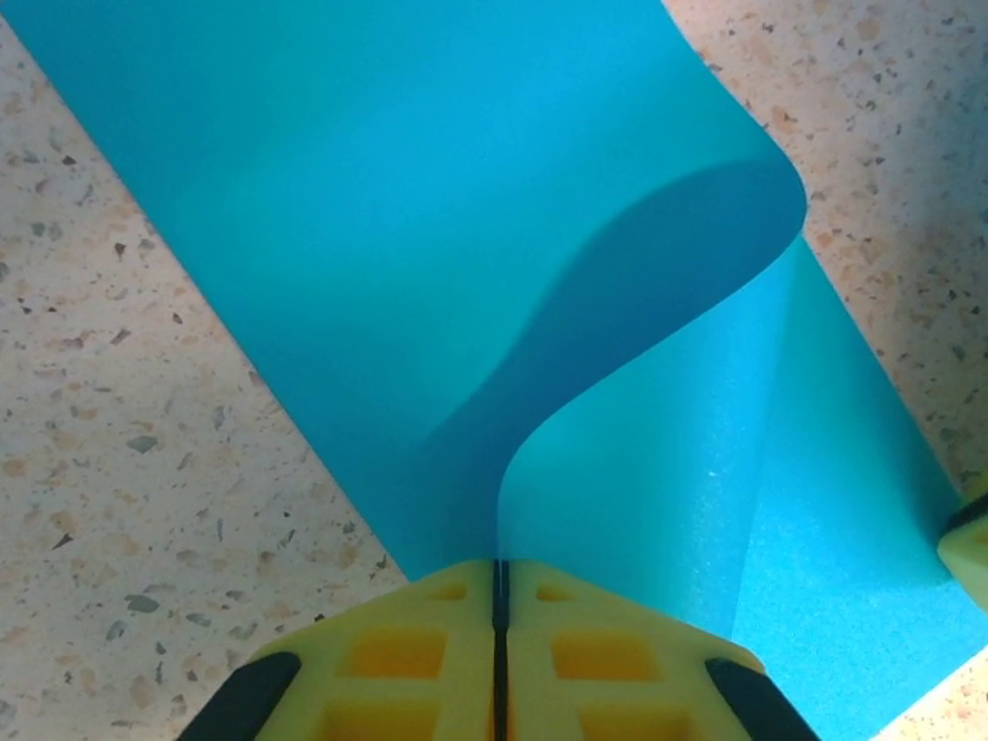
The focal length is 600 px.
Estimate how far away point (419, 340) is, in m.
0.102
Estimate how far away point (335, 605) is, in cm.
10.2
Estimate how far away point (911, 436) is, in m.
0.114
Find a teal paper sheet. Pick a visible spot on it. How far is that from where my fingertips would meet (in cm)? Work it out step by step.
Where the fingertips would meet: at (502, 590), depth: about 9.3 cm
Teal paper sheet: at (491, 232), depth: about 10.3 cm
Forward = object depth - fingertip depth = 10.3 - 9.3 = 1.0 cm
Right of the fingertips: about -0.2 cm
Down from the fingertips: about -5.8 cm
Total distance = sqrt(forward^2 + right^2 + down^2) = sqrt(1.0^2 + (-0.2)^2 + (-5.8)^2) = 5.9 cm
